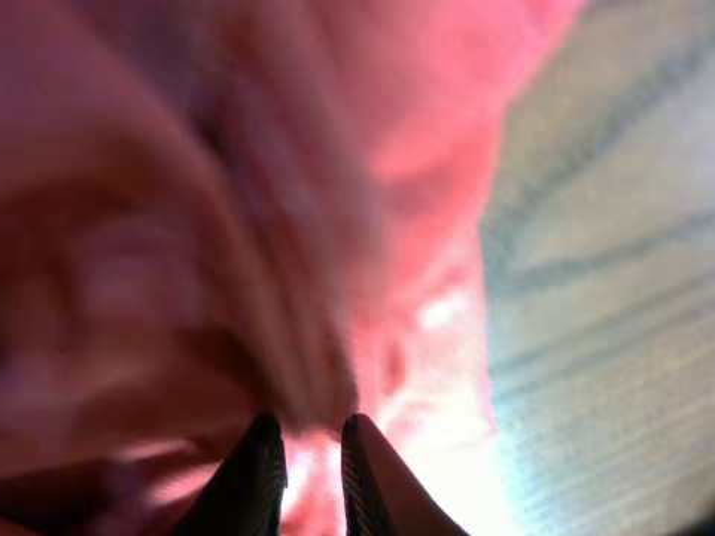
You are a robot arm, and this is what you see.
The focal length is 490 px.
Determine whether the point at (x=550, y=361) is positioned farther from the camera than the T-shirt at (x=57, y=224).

Yes

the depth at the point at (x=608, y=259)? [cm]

14.1 centimeters or so.

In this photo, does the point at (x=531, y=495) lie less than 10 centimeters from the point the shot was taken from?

No

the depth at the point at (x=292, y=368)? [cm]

The point at (x=292, y=368) sits about 11.8 centimeters away.

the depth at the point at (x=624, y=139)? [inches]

I'd say 5.0 inches.

